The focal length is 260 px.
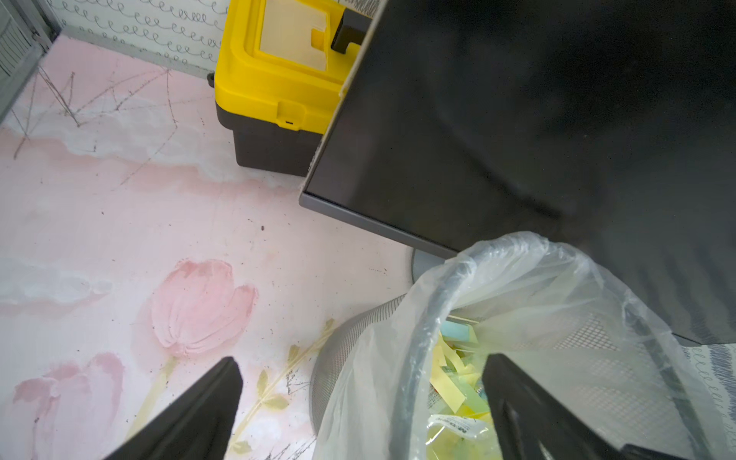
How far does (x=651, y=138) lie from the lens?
0.397ft

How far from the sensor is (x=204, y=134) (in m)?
0.391

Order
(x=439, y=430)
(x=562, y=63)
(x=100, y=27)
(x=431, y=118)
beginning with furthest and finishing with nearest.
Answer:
1. (x=100, y=27)
2. (x=439, y=430)
3. (x=431, y=118)
4. (x=562, y=63)

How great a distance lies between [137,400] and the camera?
266mm

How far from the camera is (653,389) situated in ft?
0.592

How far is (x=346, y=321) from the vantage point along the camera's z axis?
0.375 metres

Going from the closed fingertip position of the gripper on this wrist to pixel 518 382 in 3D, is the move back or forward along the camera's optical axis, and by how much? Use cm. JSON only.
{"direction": "back", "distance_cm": 1.8}

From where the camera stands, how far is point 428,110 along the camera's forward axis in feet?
0.405

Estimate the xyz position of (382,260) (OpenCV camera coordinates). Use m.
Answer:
(0.031, 0.057, 0.431)

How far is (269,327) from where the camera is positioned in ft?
1.099

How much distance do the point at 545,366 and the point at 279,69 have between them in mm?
360

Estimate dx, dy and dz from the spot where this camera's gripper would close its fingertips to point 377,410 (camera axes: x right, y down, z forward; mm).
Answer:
(6, 28, 21)

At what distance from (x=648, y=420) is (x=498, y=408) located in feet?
0.623

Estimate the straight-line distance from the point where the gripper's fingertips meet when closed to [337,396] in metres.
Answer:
0.087

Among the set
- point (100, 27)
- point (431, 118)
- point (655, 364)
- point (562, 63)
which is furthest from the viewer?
point (100, 27)

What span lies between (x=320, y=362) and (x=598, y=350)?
0.942 feet

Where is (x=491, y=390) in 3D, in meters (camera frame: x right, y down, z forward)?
(0.046, 0.056, 0.092)

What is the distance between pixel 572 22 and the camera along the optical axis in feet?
0.292

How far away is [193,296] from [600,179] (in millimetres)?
397

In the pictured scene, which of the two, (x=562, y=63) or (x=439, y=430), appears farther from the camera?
(x=439, y=430)

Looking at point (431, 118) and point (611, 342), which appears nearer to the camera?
point (431, 118)

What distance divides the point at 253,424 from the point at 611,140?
15.40 inches

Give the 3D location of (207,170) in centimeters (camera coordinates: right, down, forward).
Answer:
(-22.6, -7.3, 37.4)

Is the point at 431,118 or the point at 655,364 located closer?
the point at 431,118

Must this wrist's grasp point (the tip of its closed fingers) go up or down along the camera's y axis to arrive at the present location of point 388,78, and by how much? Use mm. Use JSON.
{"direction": "up", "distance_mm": 110}

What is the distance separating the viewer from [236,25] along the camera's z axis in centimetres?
25.7

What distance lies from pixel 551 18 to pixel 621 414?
0.256 metres
